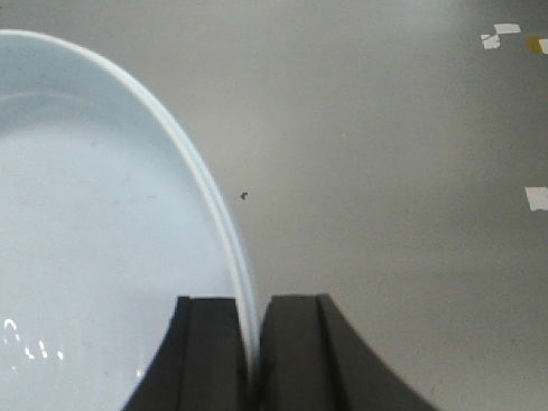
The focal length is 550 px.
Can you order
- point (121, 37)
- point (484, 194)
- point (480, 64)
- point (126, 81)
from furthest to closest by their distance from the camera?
point (121, 37), point (480, 64), point (484, 194), point (126, 81)

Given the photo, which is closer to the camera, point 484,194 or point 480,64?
point 484,194

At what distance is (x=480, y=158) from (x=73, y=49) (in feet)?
4.574

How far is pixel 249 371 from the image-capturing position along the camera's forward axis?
0.305ft

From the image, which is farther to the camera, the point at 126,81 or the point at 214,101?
the point at 214,101

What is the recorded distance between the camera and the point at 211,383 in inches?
3.36

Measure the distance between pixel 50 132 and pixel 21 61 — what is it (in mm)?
20

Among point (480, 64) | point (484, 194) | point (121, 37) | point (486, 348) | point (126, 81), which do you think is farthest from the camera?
point (121, 37)

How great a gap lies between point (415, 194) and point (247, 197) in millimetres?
427

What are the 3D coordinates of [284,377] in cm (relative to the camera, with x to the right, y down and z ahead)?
(0.2, 2.7, 9.0)

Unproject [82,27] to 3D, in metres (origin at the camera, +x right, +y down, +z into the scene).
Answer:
(-0.783, -0.730, 2.223)

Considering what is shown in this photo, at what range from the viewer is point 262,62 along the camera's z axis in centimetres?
185.5

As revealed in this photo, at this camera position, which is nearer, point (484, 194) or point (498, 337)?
point (498, 337)

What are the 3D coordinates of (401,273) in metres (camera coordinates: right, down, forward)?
(0.281, 0.151, 1.246)

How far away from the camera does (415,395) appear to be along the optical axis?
8.2 centimetres

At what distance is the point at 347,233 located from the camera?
4.401ft

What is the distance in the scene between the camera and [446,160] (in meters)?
1.437

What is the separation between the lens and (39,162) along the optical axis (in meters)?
0.154

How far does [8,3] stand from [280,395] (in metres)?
2.808

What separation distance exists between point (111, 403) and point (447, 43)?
5.878 ft

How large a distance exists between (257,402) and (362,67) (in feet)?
5.705

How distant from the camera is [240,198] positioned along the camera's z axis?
1.470 m

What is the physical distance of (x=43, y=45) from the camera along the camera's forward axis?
0.463ft
